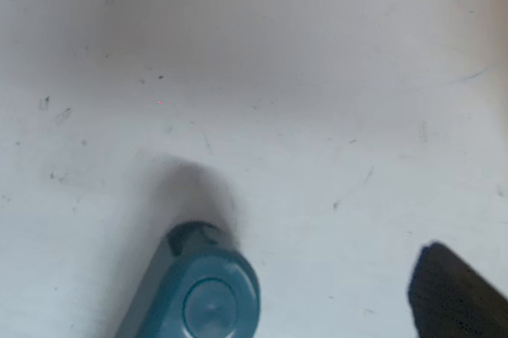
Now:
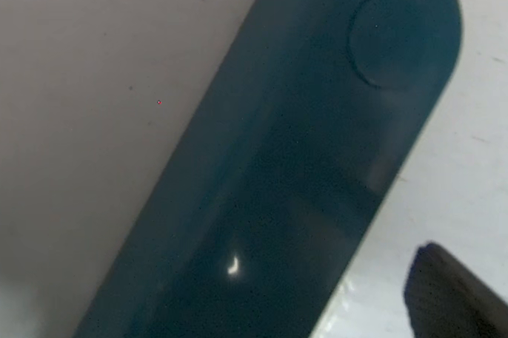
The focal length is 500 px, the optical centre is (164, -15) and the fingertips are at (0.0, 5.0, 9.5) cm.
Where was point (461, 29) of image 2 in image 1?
[259, 302]
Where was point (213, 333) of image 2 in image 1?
out of view
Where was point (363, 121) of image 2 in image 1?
out of view
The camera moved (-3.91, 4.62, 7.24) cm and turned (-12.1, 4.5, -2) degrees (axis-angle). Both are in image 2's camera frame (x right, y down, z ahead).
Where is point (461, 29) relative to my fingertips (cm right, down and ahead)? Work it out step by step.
Same point in image 1: (259, 302)
Lens distortion: small
With the camera's turn undone = (259, 302) rotated by (12.1, -4.5, 2) degrees = (203, 169)
Shift in x = 203 - 461 = -258 px
Pixels from centre = 203 - 164 = 39 px
Depth = (focal length * move right - pixels from centre * move ahead) / shift = (500 * (-3.91) - 39 * 7.24) / (-258) = (-1955 - 282.36) / (-258) = -2237.36 / (-258) = 8.7 cm
Right of the camera = (x - centre x) * depth / focal length = (461 - 164) * 8.7 / 500 = 5.2 cm
Down from the camera = (y - centre y) * depth / focal length = (29 - (-15)) * 8.7 / 500 = 0.8 cm
Offset = (right, down, depth) - fingertips = (5.2, 0.8, 8.7) - (0.0, 5.0, 9.5) = (5.2, -4.2, -0.8) cm
Would the fingertips close on that exact spot? no
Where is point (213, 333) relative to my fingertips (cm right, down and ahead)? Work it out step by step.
Same point in image 1: out of view, so can't triangulate
Depth by eye ~ 8.6 cm
Right of the camera ~ 0.8 cm
Down from the camera ~ 5.6 cm
Offset = (right, down, depth) - fingertips = (0.8, 5.6, 8.6) - (0.0, 5.0, 9.5) = (0.8, 0.6, -0.9) cm
Would the fingertips close on that exact spot? yes
